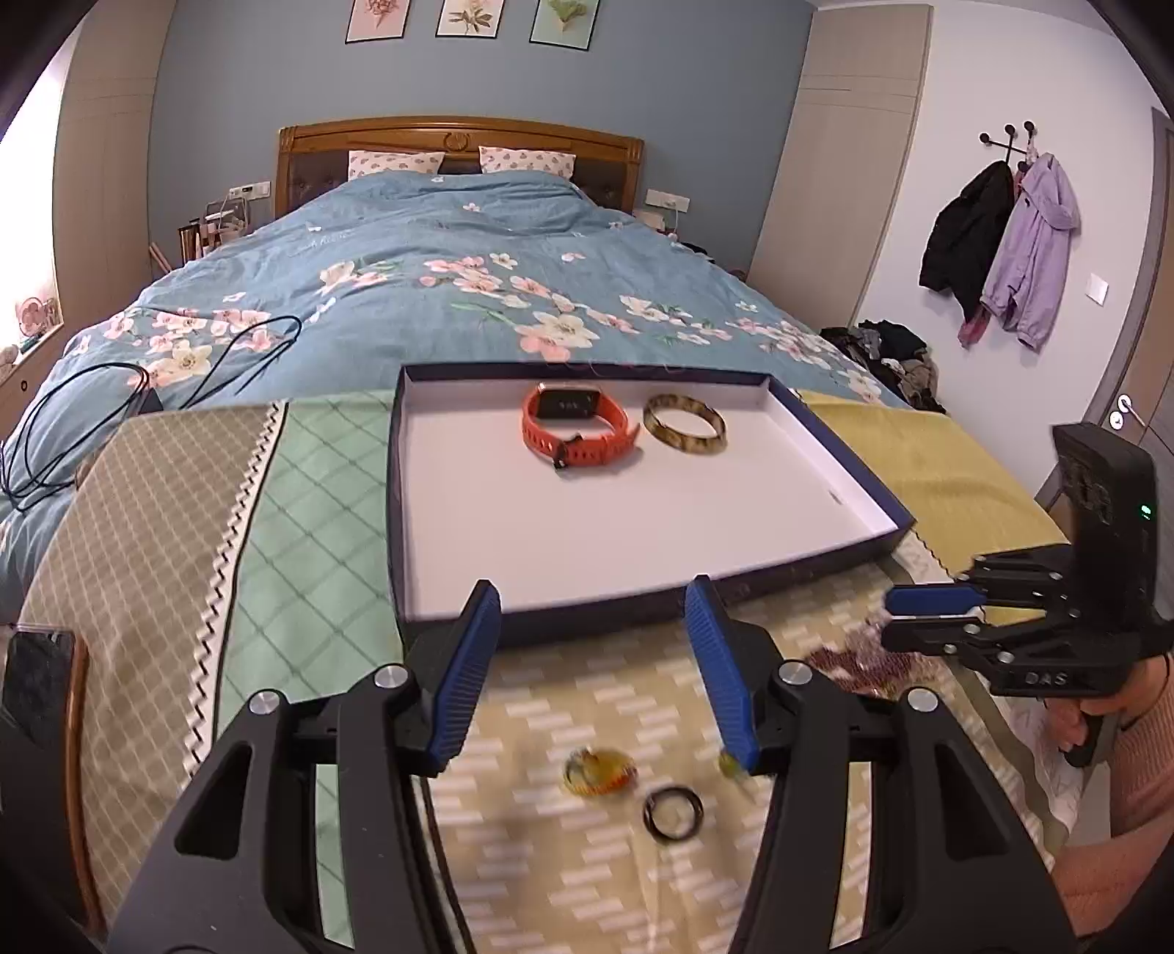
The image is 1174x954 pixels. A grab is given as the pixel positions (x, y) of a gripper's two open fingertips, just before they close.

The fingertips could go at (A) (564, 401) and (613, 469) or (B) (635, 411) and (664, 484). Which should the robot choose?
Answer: A

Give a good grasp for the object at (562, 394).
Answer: [[508, 419], [649, 448]]

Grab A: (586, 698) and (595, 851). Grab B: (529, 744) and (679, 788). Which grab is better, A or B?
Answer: A

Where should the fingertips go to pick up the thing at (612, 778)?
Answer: [[595, 726], [599, 820]]

